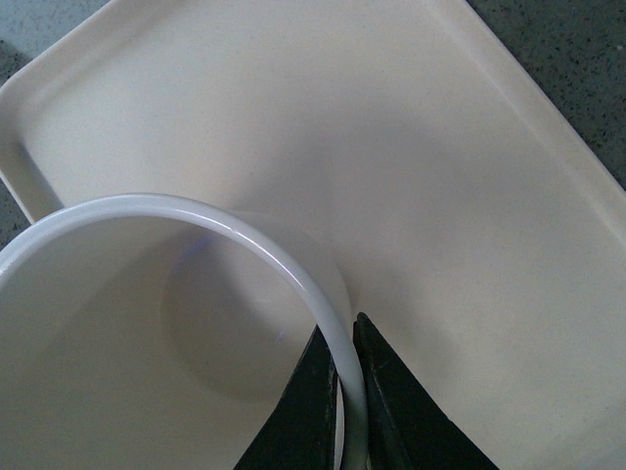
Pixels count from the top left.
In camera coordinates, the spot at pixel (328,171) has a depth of 18.5 cm.
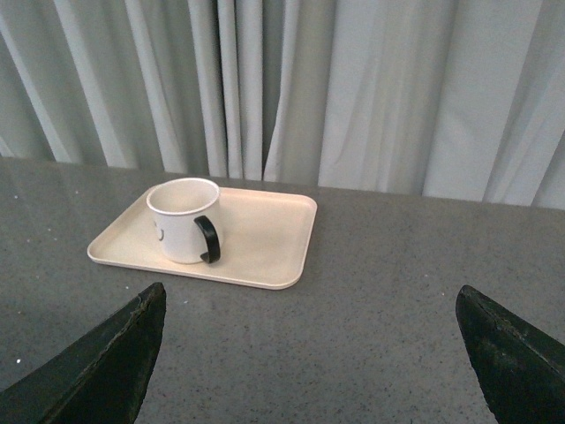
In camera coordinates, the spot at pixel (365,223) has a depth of 57.2 cm.
